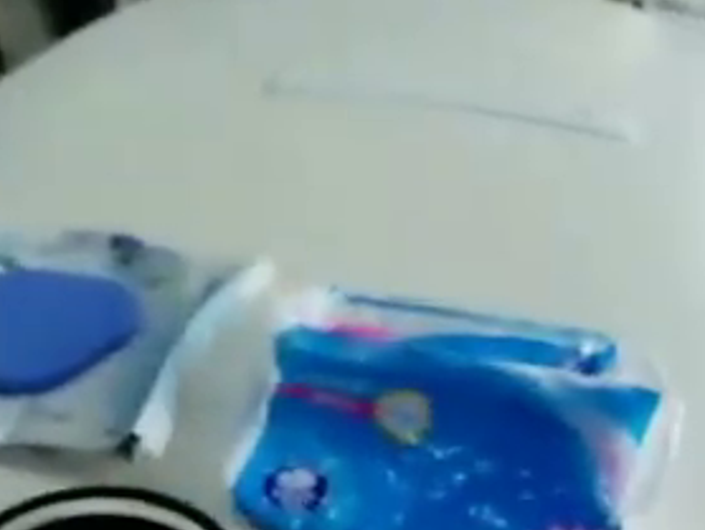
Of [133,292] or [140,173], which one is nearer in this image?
[133,292]

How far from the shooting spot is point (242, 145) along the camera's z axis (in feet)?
1.152

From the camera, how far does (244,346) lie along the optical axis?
0.216 meters

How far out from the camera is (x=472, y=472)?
0.536 ft

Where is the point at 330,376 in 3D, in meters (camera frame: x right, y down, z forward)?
(-0.007, 0.036, 0.172)

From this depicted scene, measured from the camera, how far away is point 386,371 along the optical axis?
0.171 metres

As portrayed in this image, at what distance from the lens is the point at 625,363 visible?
20.2 cm

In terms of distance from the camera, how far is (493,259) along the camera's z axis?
0.255 m

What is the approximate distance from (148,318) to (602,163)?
0.295 m

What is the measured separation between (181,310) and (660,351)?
0.210m

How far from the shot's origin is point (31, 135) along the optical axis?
0.419 metres

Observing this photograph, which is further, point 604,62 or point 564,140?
point 604,62

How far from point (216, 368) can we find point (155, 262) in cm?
7.0

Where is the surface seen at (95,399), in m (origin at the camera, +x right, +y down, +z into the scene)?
(-0.098, 0.050, 0.184)

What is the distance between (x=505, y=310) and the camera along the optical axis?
22.9cm

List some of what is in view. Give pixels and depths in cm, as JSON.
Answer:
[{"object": "bag", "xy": [49, 333], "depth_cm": 20.8}, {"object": "packet", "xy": [455, 447], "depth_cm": 16.9}]

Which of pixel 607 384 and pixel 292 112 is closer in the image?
pixel 607 384

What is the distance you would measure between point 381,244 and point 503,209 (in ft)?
0.248
